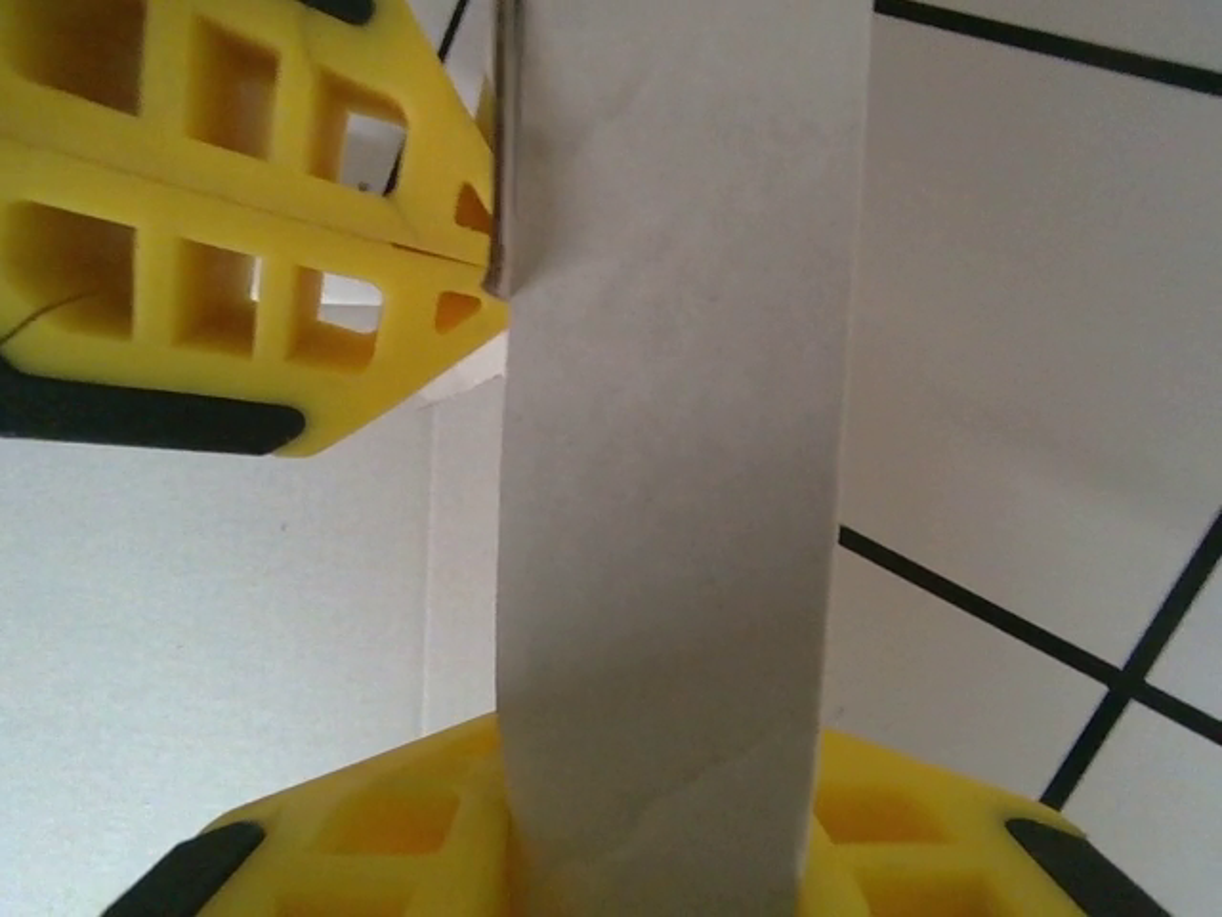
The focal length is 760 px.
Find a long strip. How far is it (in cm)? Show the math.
Location: (690, 132)
Edge pixels: (505, 446), (835, 465)
Size in pixels = sqrt((835 - 505)**2 + (465 - 446)**2) = 331 px
True size ~ 2.6 cm
Depth = focal length * true size / size in pixels = 760 * 2.6 / 331 = 6.0 cm
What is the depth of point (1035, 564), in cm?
14.1
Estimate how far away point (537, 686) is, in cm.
6.1
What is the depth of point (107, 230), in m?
0.073
